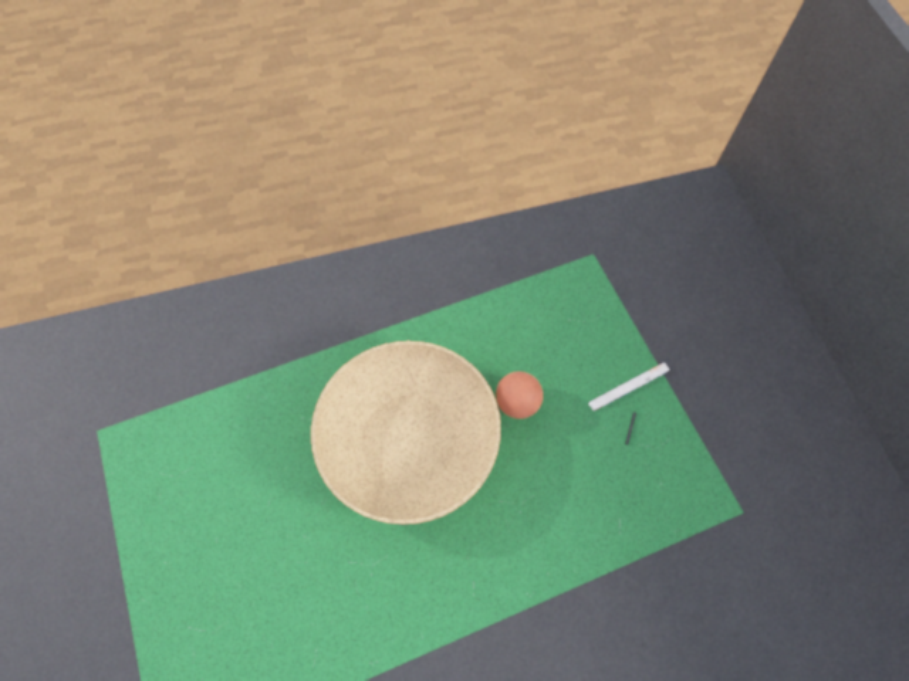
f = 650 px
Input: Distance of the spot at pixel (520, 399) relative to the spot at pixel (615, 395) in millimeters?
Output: 135 mm
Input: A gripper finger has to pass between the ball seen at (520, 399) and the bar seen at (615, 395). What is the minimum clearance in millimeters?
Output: 65 mm
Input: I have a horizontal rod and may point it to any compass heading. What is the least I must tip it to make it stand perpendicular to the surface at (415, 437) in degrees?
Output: 90°
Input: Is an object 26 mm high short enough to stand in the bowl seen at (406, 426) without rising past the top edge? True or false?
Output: True
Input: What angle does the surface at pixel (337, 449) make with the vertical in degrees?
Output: 53°
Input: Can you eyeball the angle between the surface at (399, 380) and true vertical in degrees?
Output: 60°
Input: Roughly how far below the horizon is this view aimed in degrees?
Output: 65°
